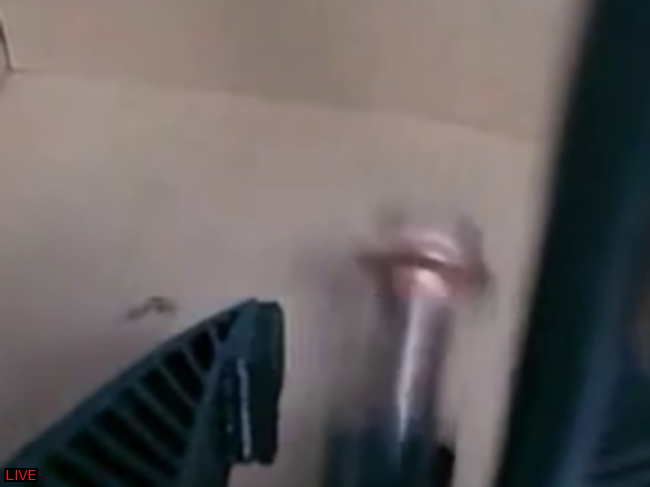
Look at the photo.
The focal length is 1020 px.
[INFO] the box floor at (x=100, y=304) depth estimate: 6.7 inches
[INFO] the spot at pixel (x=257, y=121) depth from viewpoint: 7.8 inches
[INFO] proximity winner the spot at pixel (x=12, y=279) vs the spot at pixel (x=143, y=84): the spot at pixel (x=12, y=279)
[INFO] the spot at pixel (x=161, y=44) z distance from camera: 7.9 inches
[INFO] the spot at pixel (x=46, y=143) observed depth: 7.8 inches
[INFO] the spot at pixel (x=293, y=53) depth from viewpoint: 7.7 inches
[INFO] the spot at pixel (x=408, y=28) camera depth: 7.3 inches
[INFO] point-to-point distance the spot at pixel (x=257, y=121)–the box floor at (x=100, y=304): 2.0 inches
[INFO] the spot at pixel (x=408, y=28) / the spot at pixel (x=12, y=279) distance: 3.3 inches
